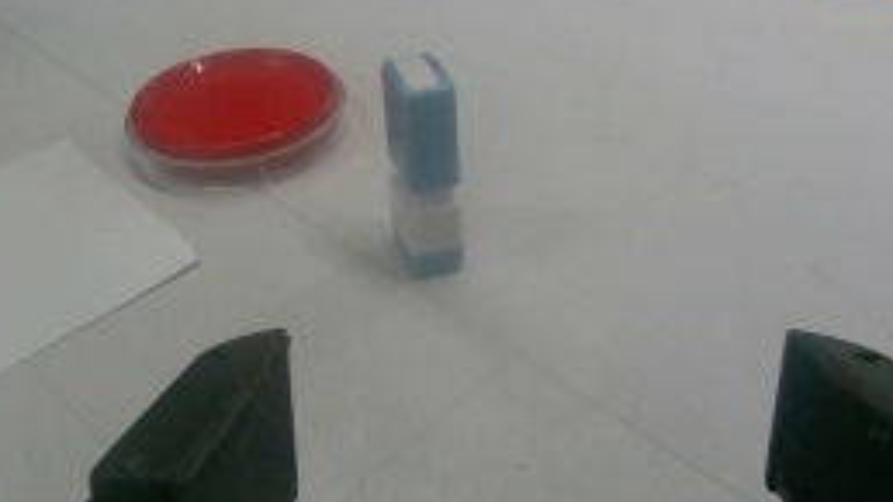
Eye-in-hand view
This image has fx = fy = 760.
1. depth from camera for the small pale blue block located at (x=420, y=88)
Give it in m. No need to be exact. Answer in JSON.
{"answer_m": 0.19}
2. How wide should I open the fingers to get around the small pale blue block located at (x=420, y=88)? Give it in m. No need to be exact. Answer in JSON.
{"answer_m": 0.02}
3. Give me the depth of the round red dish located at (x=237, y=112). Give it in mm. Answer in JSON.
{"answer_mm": 274}
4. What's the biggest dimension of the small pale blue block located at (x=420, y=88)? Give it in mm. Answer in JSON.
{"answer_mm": 35}
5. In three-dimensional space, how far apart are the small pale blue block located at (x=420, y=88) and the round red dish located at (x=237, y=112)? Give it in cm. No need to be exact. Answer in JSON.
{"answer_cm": 12}
